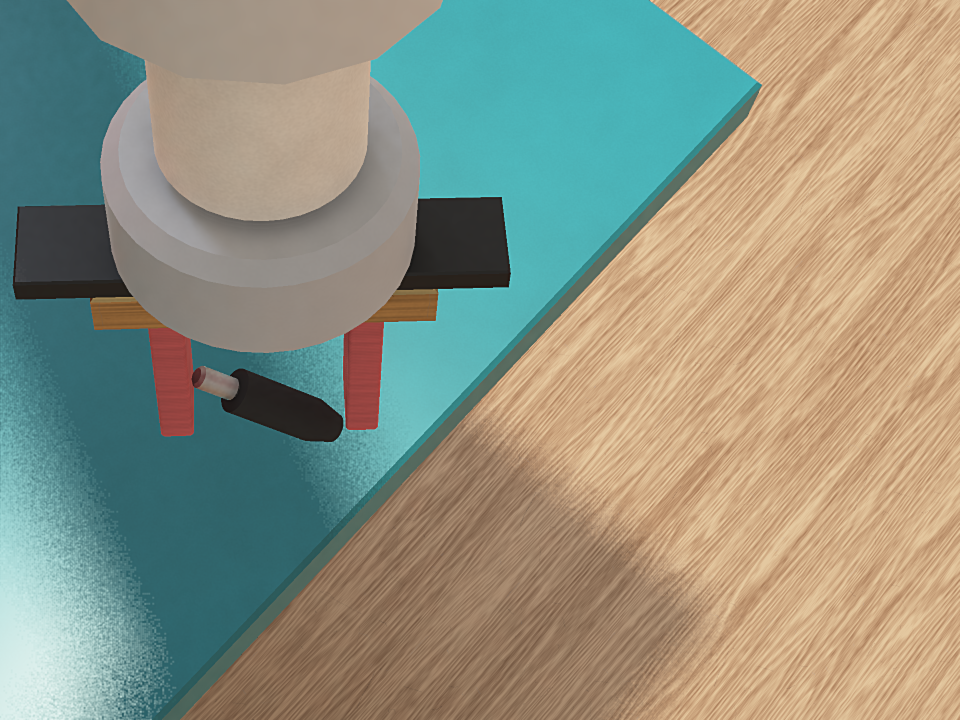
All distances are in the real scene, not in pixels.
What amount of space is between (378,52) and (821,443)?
1132mm

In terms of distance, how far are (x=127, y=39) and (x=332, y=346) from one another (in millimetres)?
367

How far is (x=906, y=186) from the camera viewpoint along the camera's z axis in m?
1.507

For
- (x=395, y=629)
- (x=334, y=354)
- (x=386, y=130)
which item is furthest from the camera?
(x=395, y=629)

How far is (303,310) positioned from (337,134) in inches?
1.51

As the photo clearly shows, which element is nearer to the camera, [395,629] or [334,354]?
[334,354]

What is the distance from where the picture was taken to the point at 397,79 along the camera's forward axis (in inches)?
28.25

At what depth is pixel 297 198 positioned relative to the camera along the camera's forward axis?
35.5 cm

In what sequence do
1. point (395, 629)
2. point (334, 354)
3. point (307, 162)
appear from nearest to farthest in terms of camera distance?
point (307, 162), point (334, 354), point (395, 629)

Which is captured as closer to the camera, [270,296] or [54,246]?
[270,296]

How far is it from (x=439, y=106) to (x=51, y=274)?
345mm

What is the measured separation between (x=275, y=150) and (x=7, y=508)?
32.3 centimetres

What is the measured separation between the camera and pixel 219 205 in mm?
356

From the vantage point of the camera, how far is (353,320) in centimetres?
37.9

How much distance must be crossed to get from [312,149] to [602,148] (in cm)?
38.1

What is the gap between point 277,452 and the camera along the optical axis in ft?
2.126

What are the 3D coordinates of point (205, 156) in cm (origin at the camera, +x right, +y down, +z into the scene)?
(-5.1, -3.8, 34.5)

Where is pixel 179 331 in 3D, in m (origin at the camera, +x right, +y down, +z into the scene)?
(-0.060, -0.006, 0.376)

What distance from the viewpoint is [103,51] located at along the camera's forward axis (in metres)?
0.706

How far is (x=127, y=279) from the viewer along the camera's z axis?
37.8 centimetres

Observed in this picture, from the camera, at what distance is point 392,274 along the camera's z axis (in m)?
0.380

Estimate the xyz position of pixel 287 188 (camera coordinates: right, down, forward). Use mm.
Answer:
(-36, -32, 351)
